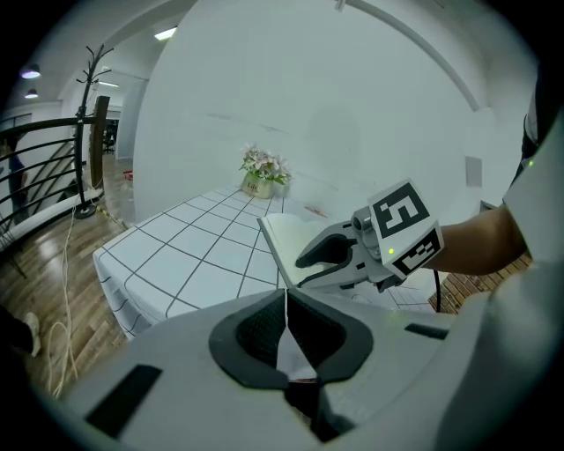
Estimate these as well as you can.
- Let me check the distance from point <159, 228> to the book at <285, 232>. Answer in cm. Digits only.
= 27.4
- What depth does the camera see the book at <285, 232> at? Answer in cm. Digits only.
= 33.8
- Estimate the distance between the camera and point <248, 236>. Answer in cm. Digits only.
= 27.6
